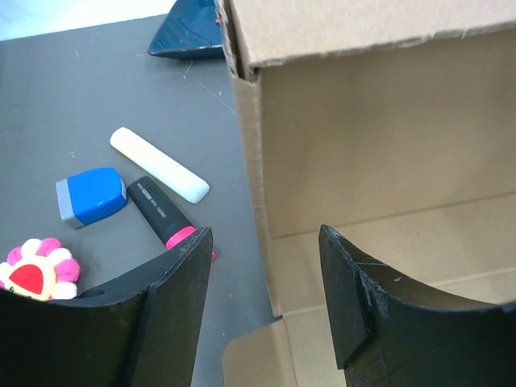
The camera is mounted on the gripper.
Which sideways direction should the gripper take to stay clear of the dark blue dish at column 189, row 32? right
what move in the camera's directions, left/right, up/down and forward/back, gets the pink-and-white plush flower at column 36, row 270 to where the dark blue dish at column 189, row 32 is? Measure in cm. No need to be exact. right 8 centimetres; up 26 centimetres; forward 17 centimetres
